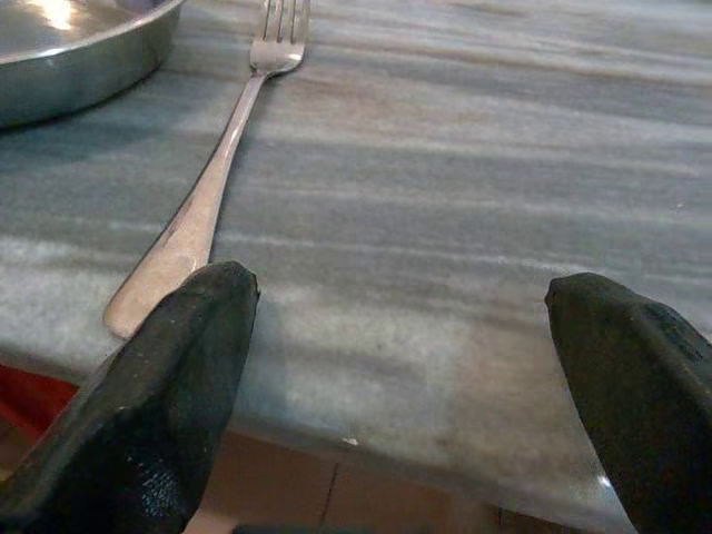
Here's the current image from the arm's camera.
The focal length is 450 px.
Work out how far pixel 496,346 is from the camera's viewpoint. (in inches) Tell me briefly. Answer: About 4.0 inches from the camera.
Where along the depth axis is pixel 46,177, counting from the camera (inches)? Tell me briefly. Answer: Roughly 5.0 inches from the viewpoint.
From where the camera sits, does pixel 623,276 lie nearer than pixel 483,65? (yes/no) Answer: Yes.
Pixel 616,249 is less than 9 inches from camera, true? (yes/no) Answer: Yes.
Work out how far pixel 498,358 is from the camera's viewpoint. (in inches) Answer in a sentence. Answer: It's about 3.9 inches away.
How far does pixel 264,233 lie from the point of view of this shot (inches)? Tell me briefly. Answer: Looks like 4.4 inches.
